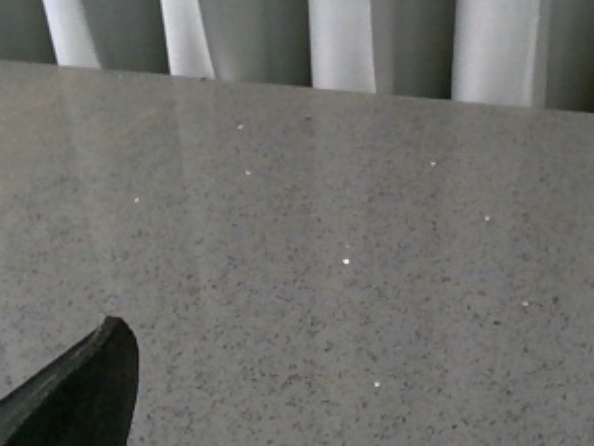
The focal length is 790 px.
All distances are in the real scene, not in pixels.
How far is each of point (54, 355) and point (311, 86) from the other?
386 mm

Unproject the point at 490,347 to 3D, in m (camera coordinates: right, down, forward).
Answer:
(0.108, 0.070, 0.438)

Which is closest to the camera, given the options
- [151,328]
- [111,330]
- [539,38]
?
[111,330]

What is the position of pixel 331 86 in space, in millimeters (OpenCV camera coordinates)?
(33, -128, 735)

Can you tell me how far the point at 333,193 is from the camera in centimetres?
58.2

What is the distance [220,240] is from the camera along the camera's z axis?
1.766ft

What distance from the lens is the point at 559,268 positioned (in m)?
0.494

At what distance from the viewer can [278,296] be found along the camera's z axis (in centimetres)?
48.7

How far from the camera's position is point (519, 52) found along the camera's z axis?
0.648 m

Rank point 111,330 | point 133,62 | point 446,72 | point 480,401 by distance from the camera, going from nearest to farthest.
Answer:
point 111,330 → point 480,401 → point 446,72 → point 133,62

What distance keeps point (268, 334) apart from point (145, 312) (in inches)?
3.04

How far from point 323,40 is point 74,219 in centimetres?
27.3

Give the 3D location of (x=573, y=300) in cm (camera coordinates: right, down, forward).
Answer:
(16.7, 4.7, 46.7)

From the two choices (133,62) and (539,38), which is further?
(133,62)

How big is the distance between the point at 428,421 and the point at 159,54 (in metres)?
0.510

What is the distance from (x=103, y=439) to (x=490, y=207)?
0.492m

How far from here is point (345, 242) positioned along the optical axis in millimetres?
528

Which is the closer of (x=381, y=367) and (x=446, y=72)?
(x=381, y=367)

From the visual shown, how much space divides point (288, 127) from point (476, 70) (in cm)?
17.2

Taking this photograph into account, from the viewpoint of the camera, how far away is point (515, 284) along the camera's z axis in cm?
48.3

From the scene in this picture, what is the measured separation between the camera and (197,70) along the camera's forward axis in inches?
29.70

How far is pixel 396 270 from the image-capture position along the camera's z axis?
50.1 centimetres

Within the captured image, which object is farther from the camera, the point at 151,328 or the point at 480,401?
the point at 151,328
